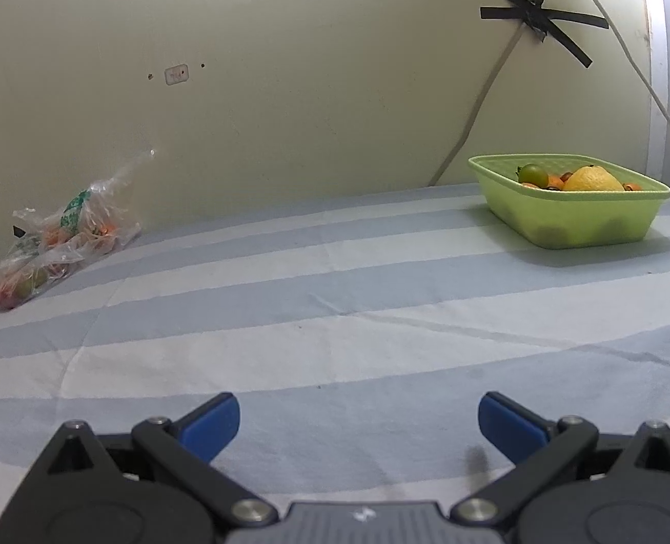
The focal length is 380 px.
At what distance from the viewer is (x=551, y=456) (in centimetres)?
6.6

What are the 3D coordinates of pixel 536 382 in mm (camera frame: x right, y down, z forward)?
(99, 53, 164)

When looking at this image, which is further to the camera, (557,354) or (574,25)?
(574,25)

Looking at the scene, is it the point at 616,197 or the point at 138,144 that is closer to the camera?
the point at 616,197

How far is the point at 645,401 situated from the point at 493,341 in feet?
0.304

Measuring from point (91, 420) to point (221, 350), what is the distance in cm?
9.8

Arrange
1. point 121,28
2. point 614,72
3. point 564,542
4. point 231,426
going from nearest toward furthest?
point 564,542, point 231,426, point 121,28, point 614,72

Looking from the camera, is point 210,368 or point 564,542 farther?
point 210,368

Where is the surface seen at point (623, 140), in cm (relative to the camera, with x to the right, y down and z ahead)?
(47.8, -24.0, 48.4)

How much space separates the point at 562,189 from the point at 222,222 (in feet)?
1.331

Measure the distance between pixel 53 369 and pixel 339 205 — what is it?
37.0 cm

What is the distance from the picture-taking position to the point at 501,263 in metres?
0.273

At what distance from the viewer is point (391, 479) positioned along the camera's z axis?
13.5 cm

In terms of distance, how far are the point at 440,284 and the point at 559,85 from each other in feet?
1.427

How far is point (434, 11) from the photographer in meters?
0.409

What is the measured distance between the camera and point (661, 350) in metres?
0.158

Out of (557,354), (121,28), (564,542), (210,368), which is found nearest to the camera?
(564,542)

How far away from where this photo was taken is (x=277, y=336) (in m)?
0.235

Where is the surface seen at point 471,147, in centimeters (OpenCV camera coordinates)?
(18.9, -18.0, 50.0)

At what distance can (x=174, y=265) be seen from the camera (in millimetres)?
374

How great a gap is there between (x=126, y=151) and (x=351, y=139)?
321mm

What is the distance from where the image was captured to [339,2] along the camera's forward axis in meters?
0.404

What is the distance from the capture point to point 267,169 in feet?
1.658
